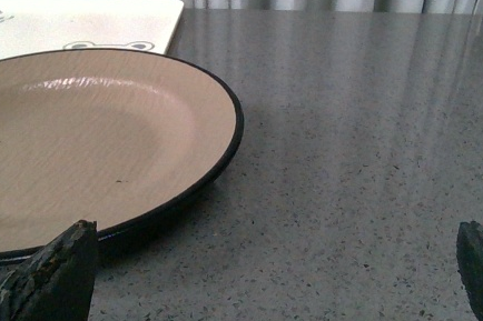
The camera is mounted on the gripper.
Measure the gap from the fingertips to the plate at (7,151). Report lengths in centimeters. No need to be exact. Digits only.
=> 24
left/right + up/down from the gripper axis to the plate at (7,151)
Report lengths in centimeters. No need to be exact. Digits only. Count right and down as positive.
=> -16, 8
